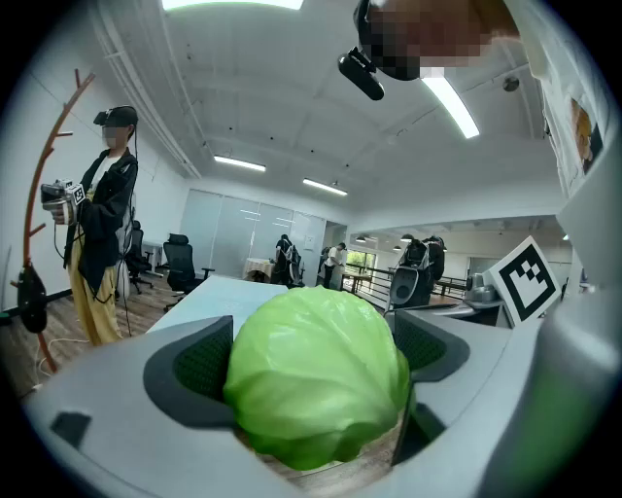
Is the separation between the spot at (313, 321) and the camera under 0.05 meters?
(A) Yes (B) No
(B) No
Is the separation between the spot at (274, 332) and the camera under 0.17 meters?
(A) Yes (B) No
(A) Yes
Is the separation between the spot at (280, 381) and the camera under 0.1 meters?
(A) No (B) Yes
(B) Yes
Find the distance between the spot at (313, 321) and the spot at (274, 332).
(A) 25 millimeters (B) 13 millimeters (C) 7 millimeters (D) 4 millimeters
(A) 25 millimeters
